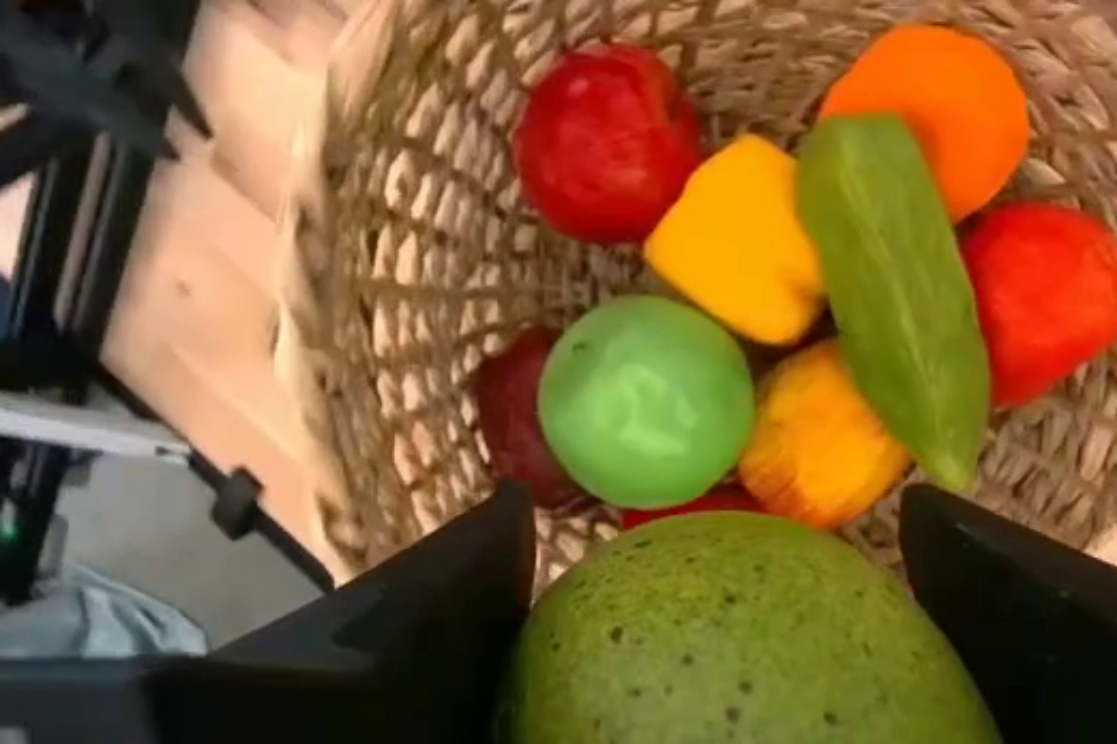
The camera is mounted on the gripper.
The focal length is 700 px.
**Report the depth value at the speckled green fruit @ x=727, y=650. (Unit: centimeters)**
Roughly 7.1cm.

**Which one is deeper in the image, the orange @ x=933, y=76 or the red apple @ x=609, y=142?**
The red apple.

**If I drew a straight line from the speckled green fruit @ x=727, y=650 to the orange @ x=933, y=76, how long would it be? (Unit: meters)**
Roughly 0.228m.

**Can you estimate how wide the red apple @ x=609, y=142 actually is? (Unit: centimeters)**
Roughly 7.1cm.

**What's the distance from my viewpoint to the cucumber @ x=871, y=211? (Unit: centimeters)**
Roughly 21.6cm.

